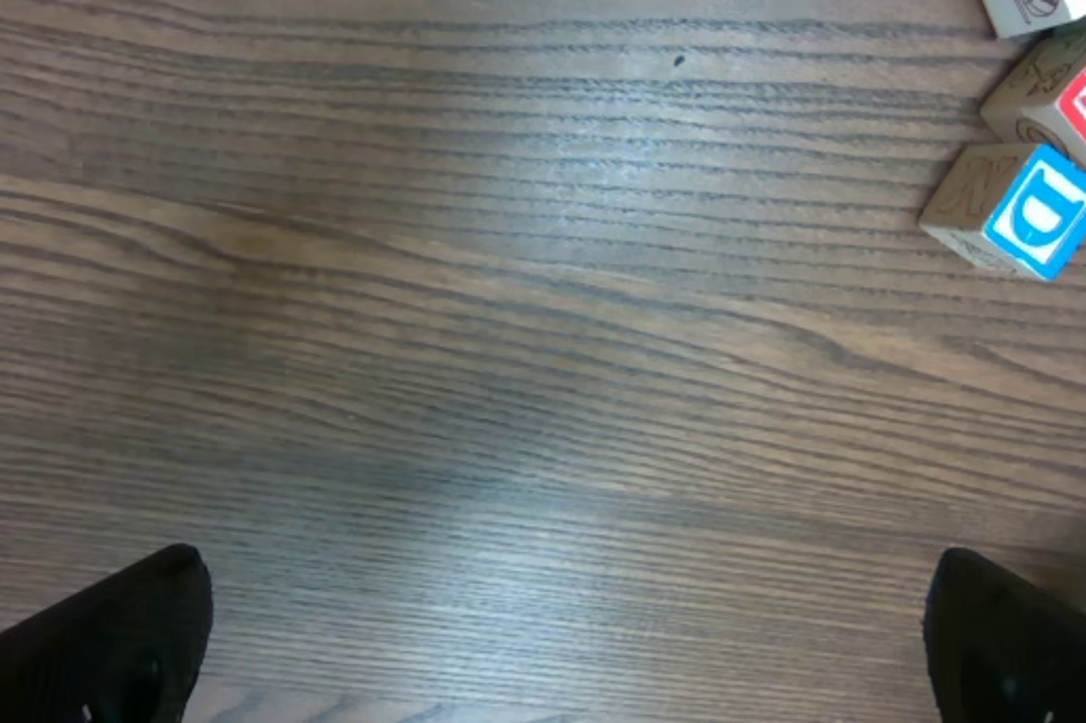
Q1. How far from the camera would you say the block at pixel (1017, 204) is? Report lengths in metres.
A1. That's 0.192 m.

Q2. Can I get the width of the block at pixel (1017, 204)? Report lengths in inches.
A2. Close to 1.7 in.

